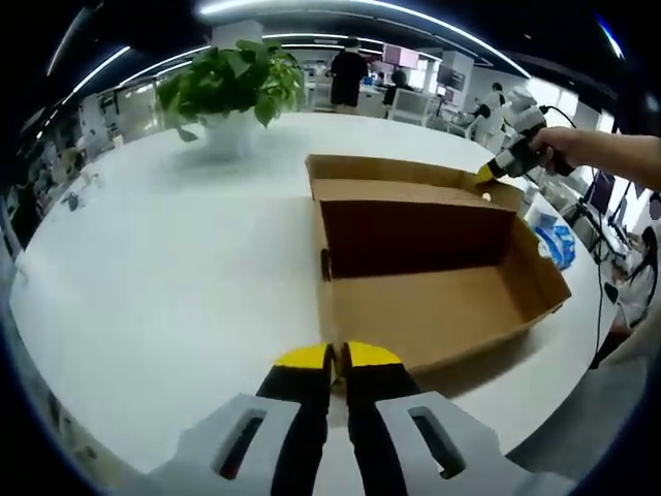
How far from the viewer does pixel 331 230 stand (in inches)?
8.32

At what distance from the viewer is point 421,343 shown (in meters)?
0.181

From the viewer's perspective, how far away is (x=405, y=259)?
0.252 m

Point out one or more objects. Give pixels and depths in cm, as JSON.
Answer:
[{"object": "white counter", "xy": [165, 279], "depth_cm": 21.3}, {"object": "open shoe box", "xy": [434, 279], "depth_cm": 23.9}]

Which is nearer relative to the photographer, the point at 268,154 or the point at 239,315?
the point at 239,315

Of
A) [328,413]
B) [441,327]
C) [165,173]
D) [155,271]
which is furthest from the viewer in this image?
[165,173]

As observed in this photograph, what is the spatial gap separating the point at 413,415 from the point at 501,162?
34.6 centimetres

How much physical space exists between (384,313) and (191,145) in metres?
0.758

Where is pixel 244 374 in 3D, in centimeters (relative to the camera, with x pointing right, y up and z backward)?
(-8.6, -11.6, -16.0)

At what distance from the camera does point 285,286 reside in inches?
9.18

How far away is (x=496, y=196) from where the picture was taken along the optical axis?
29.0 centimetres

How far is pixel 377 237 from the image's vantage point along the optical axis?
0.738ft

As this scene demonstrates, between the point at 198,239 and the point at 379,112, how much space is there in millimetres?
2981

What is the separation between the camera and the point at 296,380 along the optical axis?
7.4 cm

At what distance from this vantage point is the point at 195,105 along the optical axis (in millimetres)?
294

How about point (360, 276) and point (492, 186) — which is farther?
point (492, 186)

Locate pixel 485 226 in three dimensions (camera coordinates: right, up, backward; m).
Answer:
(0.201, 0.026, -0.250)

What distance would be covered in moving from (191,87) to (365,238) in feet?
1.406
